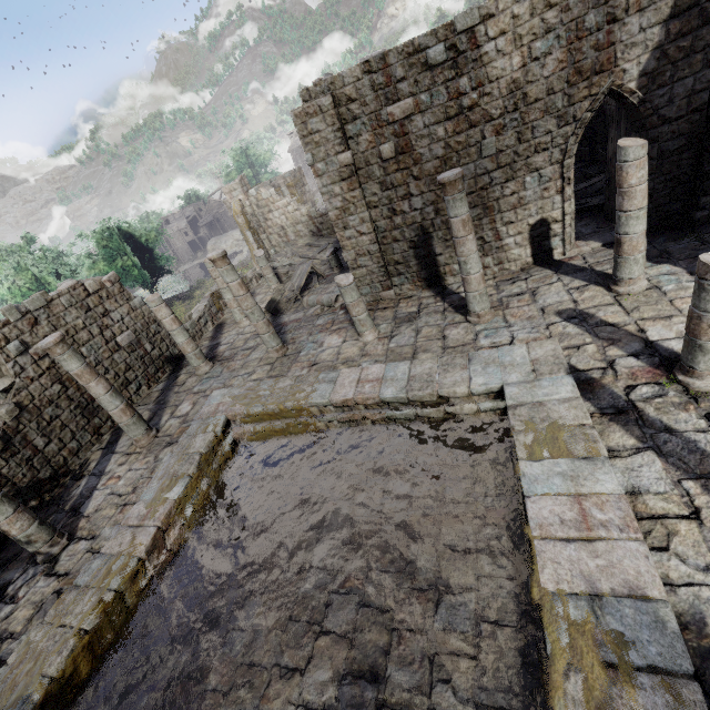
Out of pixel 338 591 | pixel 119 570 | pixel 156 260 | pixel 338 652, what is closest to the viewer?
pixel 338 652

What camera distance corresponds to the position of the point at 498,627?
15.1ft

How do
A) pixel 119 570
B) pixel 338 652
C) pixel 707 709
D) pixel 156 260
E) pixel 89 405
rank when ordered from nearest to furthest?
pixel 707 709 < pixel 338 652 < pixel 119 570 < pixel 89 405 < pixel 156 260

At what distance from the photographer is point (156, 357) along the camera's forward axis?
49.2 feet

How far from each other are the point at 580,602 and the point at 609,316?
646 cm

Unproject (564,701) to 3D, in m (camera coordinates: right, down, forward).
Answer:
(2.07, 3.43, 3.52)

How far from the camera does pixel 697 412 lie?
5.67 m

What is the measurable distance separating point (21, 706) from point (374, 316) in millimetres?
11414

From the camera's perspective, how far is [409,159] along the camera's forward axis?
10.6m

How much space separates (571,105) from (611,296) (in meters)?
5.04

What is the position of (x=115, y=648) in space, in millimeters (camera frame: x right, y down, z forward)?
(-4280, 5253, 6355)

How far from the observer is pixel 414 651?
4.72m

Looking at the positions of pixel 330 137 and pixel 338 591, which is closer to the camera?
pixel 338 591

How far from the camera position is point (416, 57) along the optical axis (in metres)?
9.20

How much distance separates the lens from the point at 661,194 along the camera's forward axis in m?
9.75

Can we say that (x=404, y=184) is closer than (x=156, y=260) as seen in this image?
Yes

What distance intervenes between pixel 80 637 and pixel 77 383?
8438mm

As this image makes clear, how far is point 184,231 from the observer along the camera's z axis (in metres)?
76.1

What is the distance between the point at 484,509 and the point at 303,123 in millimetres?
10837

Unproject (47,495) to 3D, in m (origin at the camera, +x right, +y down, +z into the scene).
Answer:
(-9.34, 4.26, 10.77)

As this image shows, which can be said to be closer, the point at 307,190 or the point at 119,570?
the point at 119,570

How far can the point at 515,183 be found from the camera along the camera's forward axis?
1041 cm

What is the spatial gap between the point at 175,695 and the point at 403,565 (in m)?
3.94
